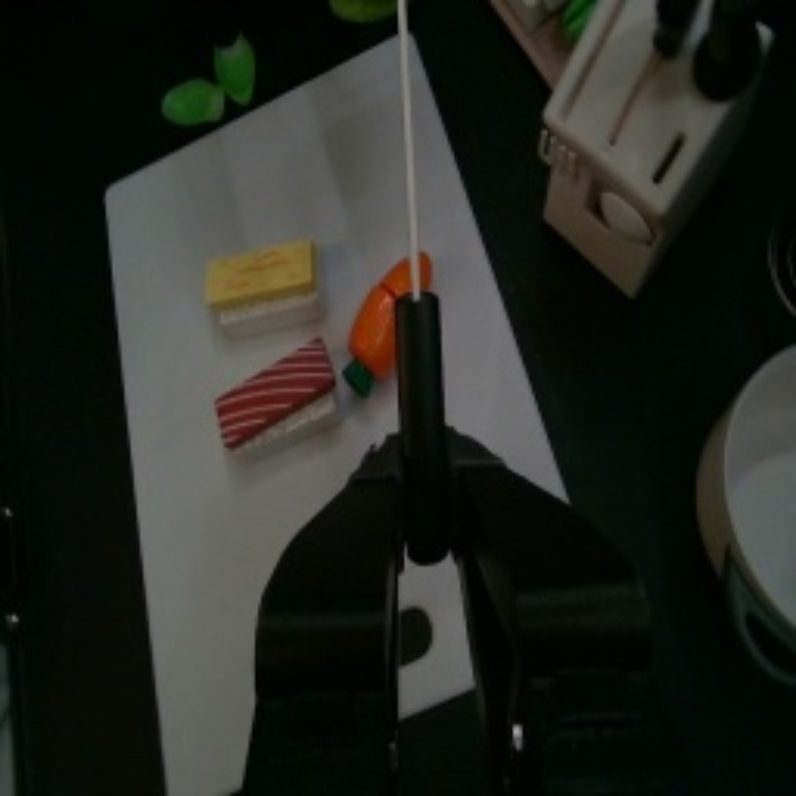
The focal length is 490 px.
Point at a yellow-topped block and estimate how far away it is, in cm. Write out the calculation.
Position in the image: (287, 268)
Endpoints: (206, 286), (313, 265)
Size in pixels = √((313 − 206)² + (286 − 265)²) = 109 px
True size ≈ 8.2 cm
Depth = focal length × true size / size in pixels = 490 × 8.2 / 109 = 36.9 cm
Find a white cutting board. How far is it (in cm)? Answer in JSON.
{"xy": [321, 163], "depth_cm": 40.2}
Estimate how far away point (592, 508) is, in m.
0.299
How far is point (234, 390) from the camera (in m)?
0.329
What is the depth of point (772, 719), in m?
0.257
